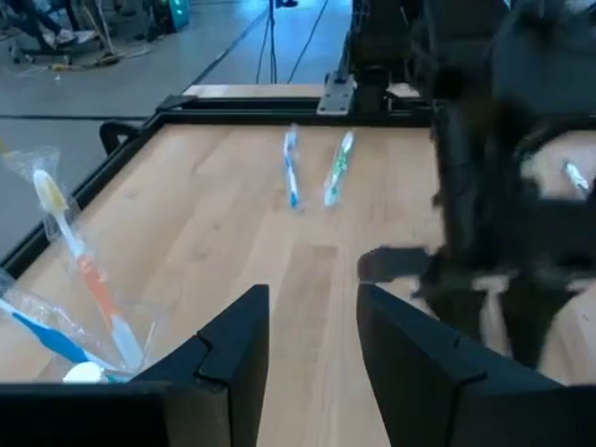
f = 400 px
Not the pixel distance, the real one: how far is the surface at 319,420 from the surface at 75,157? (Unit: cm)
256
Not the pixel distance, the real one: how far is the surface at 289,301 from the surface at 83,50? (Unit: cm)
459
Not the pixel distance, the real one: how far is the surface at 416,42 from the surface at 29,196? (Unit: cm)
233
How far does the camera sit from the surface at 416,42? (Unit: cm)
32
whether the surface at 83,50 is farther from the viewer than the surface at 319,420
yes
